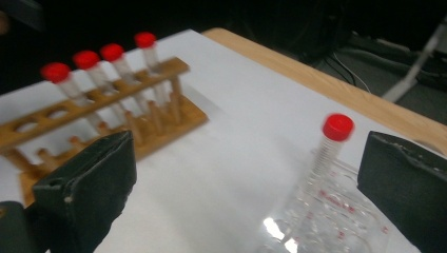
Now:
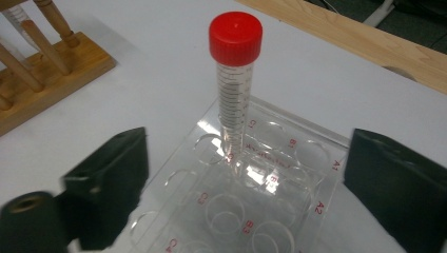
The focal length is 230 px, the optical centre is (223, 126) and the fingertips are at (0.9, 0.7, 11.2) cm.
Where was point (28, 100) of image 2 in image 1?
[154, 141]
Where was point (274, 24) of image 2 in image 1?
[324, 100]
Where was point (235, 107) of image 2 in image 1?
[325, 161]
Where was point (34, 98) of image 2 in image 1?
[157, 140]
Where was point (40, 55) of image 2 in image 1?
[161, 109]
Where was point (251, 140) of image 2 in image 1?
[331, 184]
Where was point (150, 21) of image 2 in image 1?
[229, 90]
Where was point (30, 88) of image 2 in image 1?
[155, 132]
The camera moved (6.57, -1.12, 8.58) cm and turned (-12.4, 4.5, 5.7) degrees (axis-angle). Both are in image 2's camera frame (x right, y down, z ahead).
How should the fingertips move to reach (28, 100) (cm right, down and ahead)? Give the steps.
Same point in image 1: (154, 141)
Lens distortion: small
Corrected for the turn = (154, 141) rotated by (12.4, -4.5, -5.7) degrees = (133, 99)
Shift in x = 133 − 28 = 105 px
Pixels from centre = 133 − 223 = -90 px
Depth = (focal length × move right − pixels from centre × move ahead) ÷ shift = (230 × 6.57 − (-90) × 8.58) ÷ 105 = (1511.1 − (-772.2)) ÷ 105 = 2283.3 ÷ 105 = 21.7 cm
Right of the camera = (x − centre x) × depth ÷ focal length = (28 − 223) × 21.7 ÷ 230 = -18.4 cm
Down from the camera = (y − centre y) × depth ÷ focal length = (100 − 126) × 21.7 ÷ 230 = -2.5 cm
From the fingertips = (right, down, depth) − fingertips = (-18.4, -2.5, 21.7) − (0.9, 0.7, 11.2) = (-19.3, -3.2, 10.5) cm
Between the fingers? no
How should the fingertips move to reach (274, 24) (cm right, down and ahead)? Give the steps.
Same point in image 1: (324, 100)
Lens distortion: small
Corrected for the turn = (324, 100) rotated by (12.4, -4.5, -5.7) degrees = (302, 40)
Shift in x = 302 − 274 = 28 px
Pixels from centre = 302 − 223 = 79 px
Depth = (focal length × move right − pixels from centre × move ahead) ÷ shift = (230 × 6.57 − 79 × 8.58) ÷ 28 = (1511.1 − 677.82) ÷ 28 = 833.28 ÷ 28 = 29.8 cm
Right of the camera = (x − centre x) × depth ÷ focal length = (274 − 223) × 29.8 ÷ 230 = 6.6 cm
Down from the camera = (y − centre y) × depth ÷ focal length = (24 − 126) × 29.8 ÷ 230 = -13.2 cm
From the fingertips = (right, down, depth) − fingertips = (6.6, -13.2, 29.8) − (0.9, 0.7, 11.2) = (5.7, -13.9, 18.6) cm
Between the fingers? no
